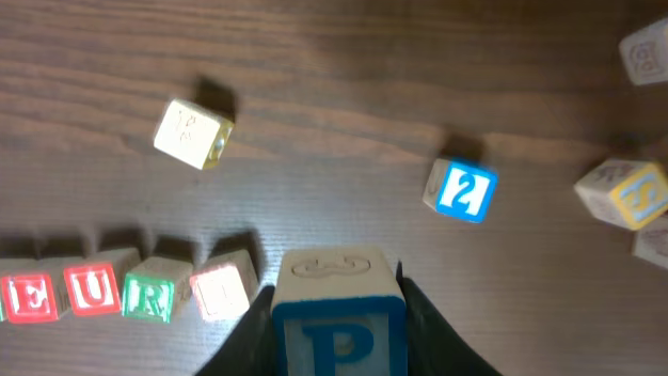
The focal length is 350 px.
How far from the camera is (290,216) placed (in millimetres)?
230

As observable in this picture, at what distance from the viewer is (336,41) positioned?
0.212 metres

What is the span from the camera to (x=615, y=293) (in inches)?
9.52

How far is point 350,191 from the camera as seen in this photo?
0.228 meters

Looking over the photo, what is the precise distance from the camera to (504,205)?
0.757 ft

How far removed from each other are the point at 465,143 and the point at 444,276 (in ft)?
0.297

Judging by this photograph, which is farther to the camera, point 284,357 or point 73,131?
point 73,131

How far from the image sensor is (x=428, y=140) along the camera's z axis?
22.3 centimetres

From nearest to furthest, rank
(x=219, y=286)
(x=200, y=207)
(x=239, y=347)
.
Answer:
(x=239, y=347) → (x=219, y=286) → (x=200, y=207)

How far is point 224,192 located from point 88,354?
0.516ft

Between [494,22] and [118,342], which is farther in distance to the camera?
[118,342]

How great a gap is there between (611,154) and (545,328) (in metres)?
0.127

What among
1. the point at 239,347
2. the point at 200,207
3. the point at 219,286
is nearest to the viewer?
the point at 239,347

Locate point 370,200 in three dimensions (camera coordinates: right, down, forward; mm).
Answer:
(24, 8, 229)

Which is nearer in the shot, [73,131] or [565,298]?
[73,131]

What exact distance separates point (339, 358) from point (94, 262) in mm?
198

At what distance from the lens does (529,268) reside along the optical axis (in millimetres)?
238

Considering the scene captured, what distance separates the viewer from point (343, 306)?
3.06 inches

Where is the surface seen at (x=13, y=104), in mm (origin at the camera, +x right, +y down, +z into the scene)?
(-204, -53, 215)

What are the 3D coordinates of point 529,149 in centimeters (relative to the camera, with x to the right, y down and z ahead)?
(12.7, -2.5, 22.5)

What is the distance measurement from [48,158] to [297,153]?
0.163 metres

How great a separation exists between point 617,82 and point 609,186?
6.9cm

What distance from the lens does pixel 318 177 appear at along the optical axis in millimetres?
226
